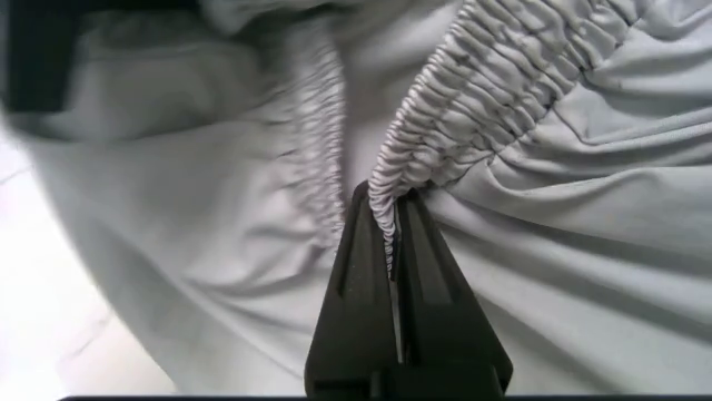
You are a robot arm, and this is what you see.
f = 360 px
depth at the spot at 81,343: 41.5 inches
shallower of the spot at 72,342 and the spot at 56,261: the spot at 72,342
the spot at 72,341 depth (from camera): 41.6 inches
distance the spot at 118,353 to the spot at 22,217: 30.1 inches
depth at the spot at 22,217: 53.7 inches
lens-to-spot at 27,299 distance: 44.4 inches
